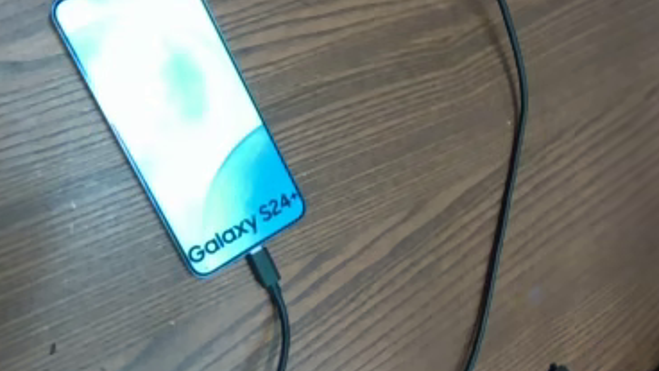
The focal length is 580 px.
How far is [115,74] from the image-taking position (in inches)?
11.14

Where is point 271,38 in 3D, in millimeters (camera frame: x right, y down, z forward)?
(-34, -83, 330)

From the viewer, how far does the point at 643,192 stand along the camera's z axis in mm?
475

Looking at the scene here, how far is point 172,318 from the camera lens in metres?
0.30

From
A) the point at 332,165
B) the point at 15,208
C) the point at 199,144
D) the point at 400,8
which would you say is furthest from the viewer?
the point at 400,8

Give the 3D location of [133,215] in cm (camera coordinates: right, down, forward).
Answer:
(-10.2, 1.6, 29.2)

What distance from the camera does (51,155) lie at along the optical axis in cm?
27.3

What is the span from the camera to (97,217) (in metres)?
0.28

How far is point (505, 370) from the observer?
1.339ft

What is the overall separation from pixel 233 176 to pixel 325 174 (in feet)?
0.20

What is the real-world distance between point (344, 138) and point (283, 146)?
0.04 m

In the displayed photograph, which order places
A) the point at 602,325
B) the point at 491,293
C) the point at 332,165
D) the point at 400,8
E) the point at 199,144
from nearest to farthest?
1. the point at 199,144
2. the point at 332,165
3. the point at 400,8
4. the point at 491,293
5. the point at 602,325

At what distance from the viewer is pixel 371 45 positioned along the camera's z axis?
0.36 metres

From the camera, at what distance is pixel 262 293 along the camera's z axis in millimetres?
324

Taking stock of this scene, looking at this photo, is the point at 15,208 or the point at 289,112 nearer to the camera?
the point at 15,208

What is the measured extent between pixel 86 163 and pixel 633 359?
424 mm

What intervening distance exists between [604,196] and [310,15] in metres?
0.26

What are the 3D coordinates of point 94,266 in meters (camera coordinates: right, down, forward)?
(-0.119, 0.041, 0.282)

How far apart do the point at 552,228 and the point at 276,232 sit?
215 millimetres

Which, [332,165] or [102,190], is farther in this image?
[332,165]

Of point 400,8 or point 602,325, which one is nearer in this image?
point 400,8

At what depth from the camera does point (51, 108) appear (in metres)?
0.27

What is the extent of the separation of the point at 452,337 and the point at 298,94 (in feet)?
0.61
